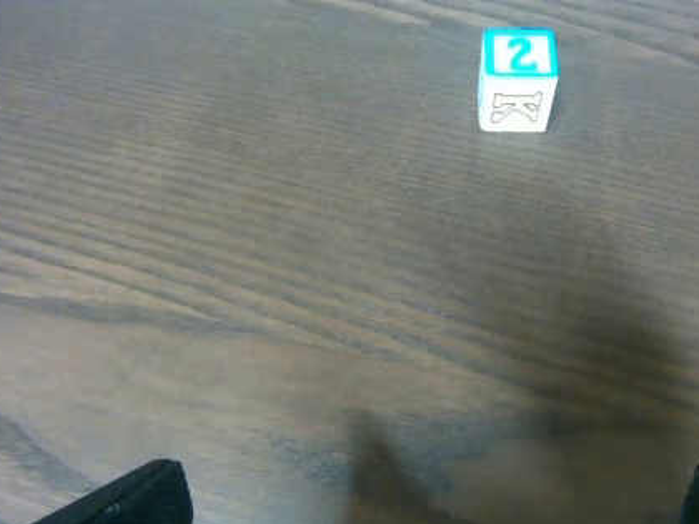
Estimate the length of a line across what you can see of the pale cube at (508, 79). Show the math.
True size ≈ 3.0 cm
Edges: (480, 78), (557, 81)
Apparent size = √((557 - 480)² + (81 - 78)²) = 77 px
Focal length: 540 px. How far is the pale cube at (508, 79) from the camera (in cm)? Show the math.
Distance = focal length · true size / apparent size = 540 · 3.0 / 77 = 21.0 cm
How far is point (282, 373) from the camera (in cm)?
18.7
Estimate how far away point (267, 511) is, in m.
0.166
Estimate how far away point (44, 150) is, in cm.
23.4
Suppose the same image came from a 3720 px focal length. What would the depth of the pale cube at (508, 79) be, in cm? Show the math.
Distance = focal length · true size / apparent size = 3720 · 3.0 / 77 = 144.9 cm
